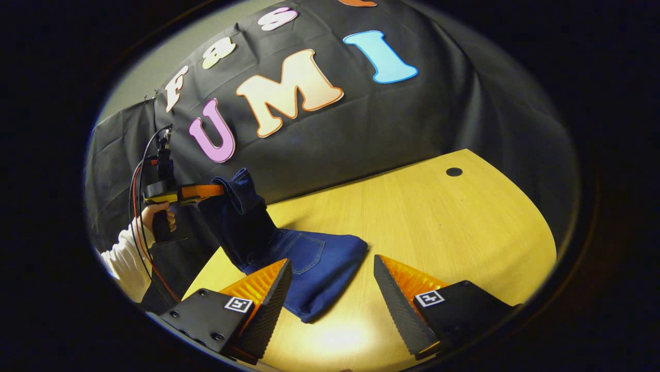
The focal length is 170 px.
the jeans near (304, 263)–the wooden table near (438, 217) distance: 32.9 centimeters
range to the wooden table near (438, 217): 32.0 centimeters
the jeans near (304, 263) range from camera: 33.4 centimeters
range to pixel (375, 110): 50.2 centimeters
depth order pixel (360, 113) vs pixel (233, 278) - farther: pixel (360, 113)
more distant of pixel (369, 68) / pixel (260, 293): pixel (369, 68)
line length pixel (424, 176) to pixel (360, 113): 32.8 centimeters
